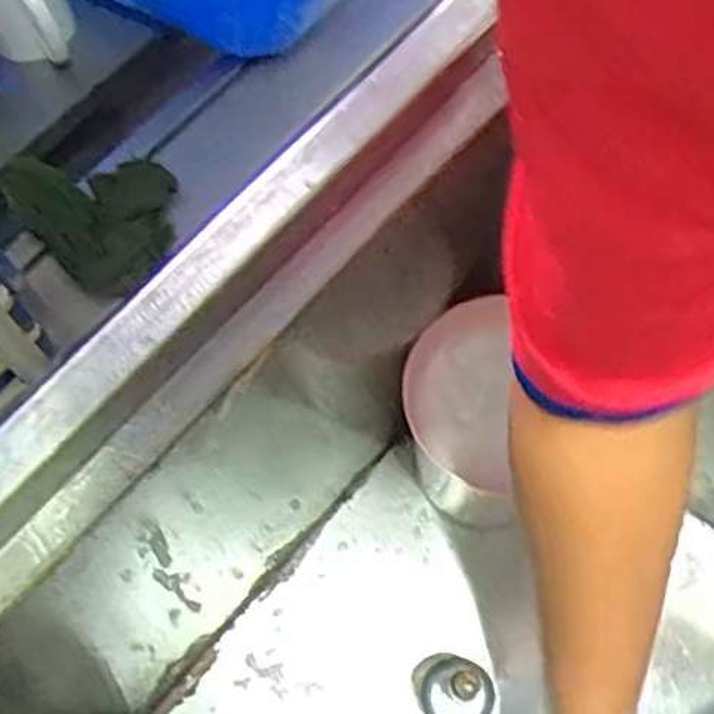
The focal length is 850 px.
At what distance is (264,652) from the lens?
71.6 centimetres

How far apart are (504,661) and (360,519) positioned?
0.560 ft

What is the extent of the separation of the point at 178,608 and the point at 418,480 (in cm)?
24.2

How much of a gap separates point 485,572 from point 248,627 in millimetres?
213

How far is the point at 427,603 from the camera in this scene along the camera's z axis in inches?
29.06

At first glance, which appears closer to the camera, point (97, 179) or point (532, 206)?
point (532, 206)

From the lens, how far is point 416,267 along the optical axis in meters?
0.510

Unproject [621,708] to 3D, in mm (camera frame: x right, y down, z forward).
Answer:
(139, 185, 445)

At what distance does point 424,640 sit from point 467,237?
374mm

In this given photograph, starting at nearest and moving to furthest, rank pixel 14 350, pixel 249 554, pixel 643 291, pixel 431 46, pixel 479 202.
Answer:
pixel 643 291
pixel 431 46
pixel 479 202
pixel 14 350
pixel 249 554

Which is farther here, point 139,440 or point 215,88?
point 215,88

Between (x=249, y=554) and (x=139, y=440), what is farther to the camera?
(x=249, y=554)

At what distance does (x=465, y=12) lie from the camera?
428 mm

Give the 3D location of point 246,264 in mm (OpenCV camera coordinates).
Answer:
(-49, -41, 378)

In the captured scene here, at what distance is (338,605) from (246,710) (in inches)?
4.54

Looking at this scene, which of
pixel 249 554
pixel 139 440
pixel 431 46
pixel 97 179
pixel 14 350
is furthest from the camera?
pixel 249 554

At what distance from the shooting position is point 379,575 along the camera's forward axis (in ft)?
2.444

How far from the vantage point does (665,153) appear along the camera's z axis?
22.2 cm

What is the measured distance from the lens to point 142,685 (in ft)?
2.351

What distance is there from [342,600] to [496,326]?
27.8cm

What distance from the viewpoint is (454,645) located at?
0.726 meters

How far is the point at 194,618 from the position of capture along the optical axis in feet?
2.460

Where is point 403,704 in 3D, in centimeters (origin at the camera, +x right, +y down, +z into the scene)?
(3.9, 29.2, 70.7)
